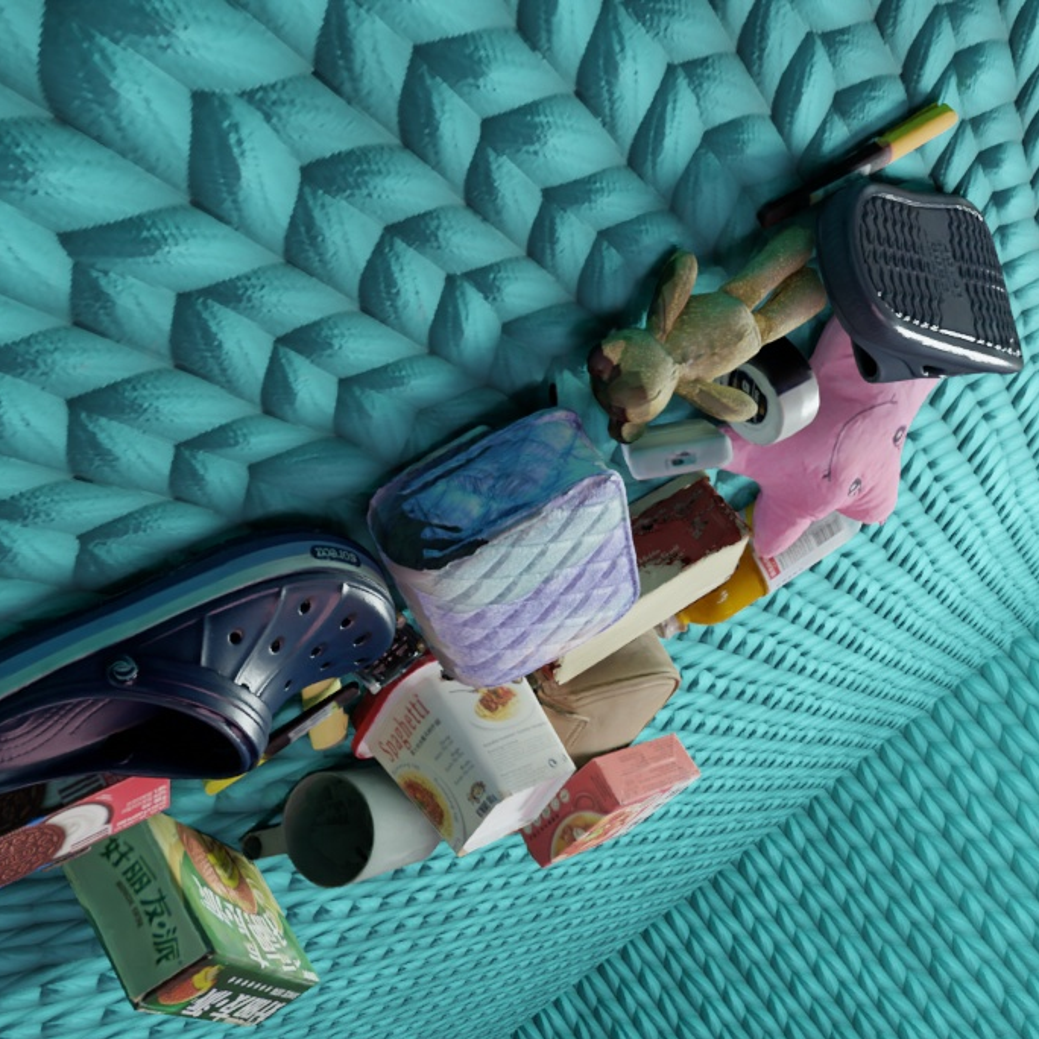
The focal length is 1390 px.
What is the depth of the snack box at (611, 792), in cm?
110.7
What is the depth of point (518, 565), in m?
0.766
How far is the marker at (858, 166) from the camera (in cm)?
74.6
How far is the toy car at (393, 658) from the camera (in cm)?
85.0
